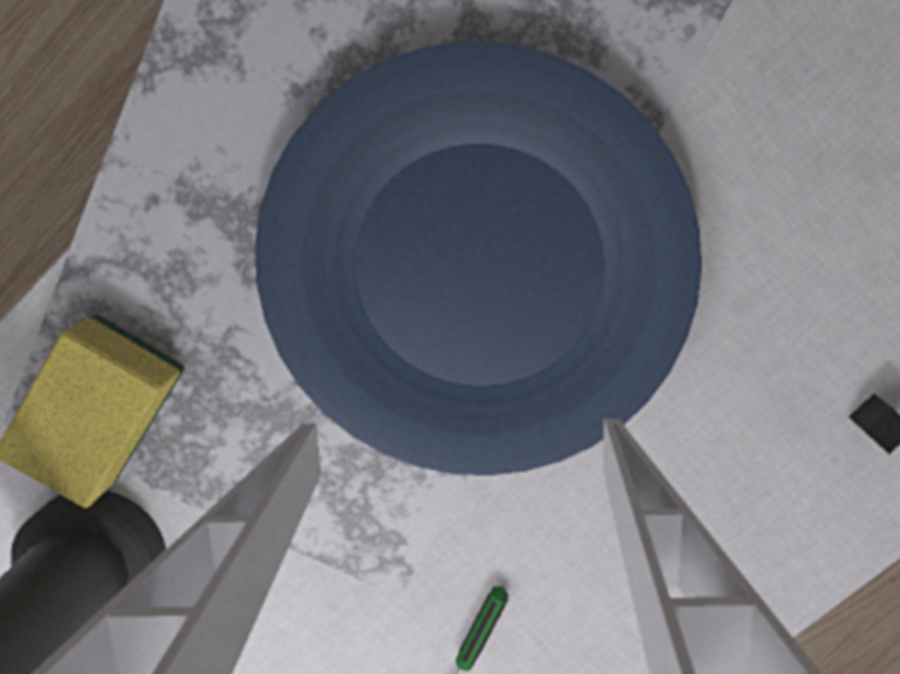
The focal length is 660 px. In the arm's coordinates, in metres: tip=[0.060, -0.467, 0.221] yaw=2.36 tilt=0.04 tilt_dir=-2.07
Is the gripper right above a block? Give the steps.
Block: at (882, 422)
Where the gripper would land: (498, 219)
Error right in the image ≈ 0.228 m
Error up in the image ≈ -0.123 m
Image right, in the arm's axes = (cos(yaw), sin(yaw)) = (cos(2.36), sin(2.36)) = (-0.710, 0.704)
Image up, in the arm's axes = (-sin(yaw), cos(yaw)) = (-0.704, -0.710)
Move = error right × image right + error up × image up = 0.228 × (-0.710, 0.704) + (-0.123) × (-0.704, -0.710) = (-0.075, 0.248) m
Goal = tip + move = (0.060, -0.467) + (-0.075, 0.248) = (-0.015, -0.219) m
Distance to move = √((-0.075)² + 0.248²) = 0.259 m
Lined up (within 0.02 m)? 0.259 ≥ 0.02, so no
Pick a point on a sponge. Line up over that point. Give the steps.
Sponge: at (88, 409)
Where the gripper would land: (498, 219)
Error right in the image ≈ -0.237 m
Error up in the image ≈ -0.102 m
Image right, in the arm's axes = (cos(yaw), sin(yaw)) = (cos(2.36), sin(2.36)) = (-0.710, 0.704)
Image up, in the arm's axes = (-sin(yaw), cos(yaw)) = (-0.704, -0.710)
Move = error right × image right + error up × image up = -0.237 × (-0.710, 0.704) + (-0.102) × (-0.704, -0.710) = (0.240, -0.094) m
Goal = tip + move = (0.060, -0.467) + (0.240, -0.094) = (0.300, -0.561) m
Distance to move = √(0.240² + (-0.094)²) = 0.258 m
Lined up before the move (within 0.02 m)? 0.258 ≥ 0.02, so no
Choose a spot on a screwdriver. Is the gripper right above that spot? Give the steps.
Screwdriver: at (478, 633)
Where the gripper would land: (498, 219)
Error right in the image ≈ -0.018 m
Error up in the image ≈ -0.276 m
Image right, in the arm's axes = (cos(yaw), sin(yaw)) = (cos(2.36), sin(2.36)) = (-0.710, 0.704)
Image up, in the arm's axes = (-sin(yaw), cos(yaw)) = (-0.704, -0.710)
Move = error right × image right + error up × image up = -0.018 × (-0.710, 0.704) + (-0.276) × (-0.704, -0.710) = (0.207, 0.183) m
Goal = tip + move = (0.060, -0.467) + (0.207, 0.183) = (0.267, -0.284) m
Distance to move = √(0.207² + 0.183²) = 0.276 m
Lined up (within 0.02 m)? 0.276 ≥ 0.02, so no
